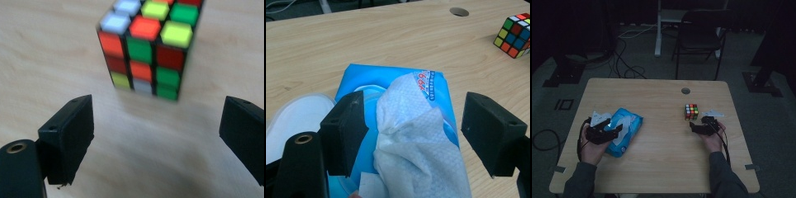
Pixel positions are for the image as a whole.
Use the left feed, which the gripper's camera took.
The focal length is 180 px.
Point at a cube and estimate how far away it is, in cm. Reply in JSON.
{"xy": [146, 53], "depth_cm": 10.7}
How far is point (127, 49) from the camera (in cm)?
11.0
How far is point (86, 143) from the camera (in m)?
0.077
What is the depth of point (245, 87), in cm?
14.3
